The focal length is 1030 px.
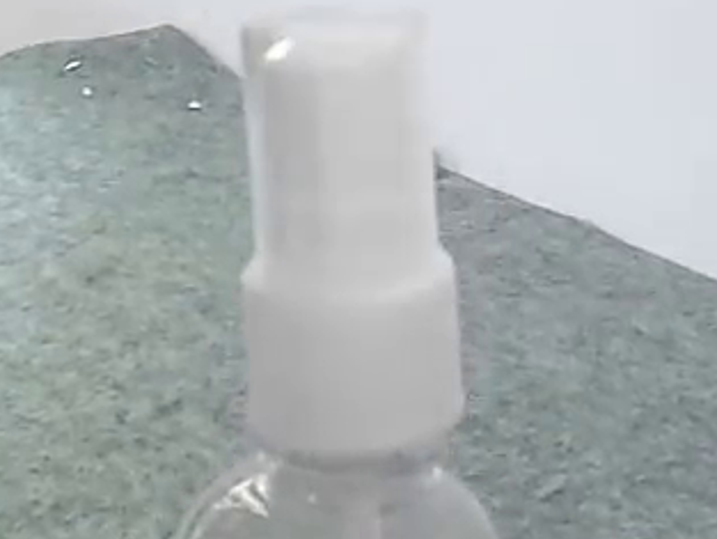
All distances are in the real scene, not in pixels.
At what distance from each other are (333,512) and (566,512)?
0.22 m

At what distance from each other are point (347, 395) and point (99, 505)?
0.22 metres

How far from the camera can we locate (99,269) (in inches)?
15.87

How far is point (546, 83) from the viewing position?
0.50 m

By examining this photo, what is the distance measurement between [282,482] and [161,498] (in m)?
0.21

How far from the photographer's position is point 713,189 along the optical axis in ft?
1.54

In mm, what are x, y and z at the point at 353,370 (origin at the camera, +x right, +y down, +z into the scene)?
(0, 10, 100)

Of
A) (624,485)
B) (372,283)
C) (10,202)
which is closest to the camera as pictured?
(372,283)

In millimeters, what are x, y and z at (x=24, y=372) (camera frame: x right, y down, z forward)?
(-113, 35, 351)

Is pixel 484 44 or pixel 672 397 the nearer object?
pixel 672 397

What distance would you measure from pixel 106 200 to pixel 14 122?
0.09 metres

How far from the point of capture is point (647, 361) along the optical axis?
1.246 feet

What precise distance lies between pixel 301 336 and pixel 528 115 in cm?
43.0

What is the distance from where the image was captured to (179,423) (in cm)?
33.3

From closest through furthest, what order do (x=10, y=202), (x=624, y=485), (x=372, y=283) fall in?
(x=372, y=283), (x=624, y=485), (x=10, y=202)

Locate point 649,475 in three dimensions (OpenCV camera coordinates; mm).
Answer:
(93, 66, 325)

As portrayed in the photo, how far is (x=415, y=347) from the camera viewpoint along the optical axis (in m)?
0.10

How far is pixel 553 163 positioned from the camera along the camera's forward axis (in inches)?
20.07

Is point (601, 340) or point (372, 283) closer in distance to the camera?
point (372, 283)

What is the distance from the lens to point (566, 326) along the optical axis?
1.296 feet

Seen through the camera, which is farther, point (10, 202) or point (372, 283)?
point (10, 202)

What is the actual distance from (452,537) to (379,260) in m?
0.03

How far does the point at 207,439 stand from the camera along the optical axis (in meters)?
0.33
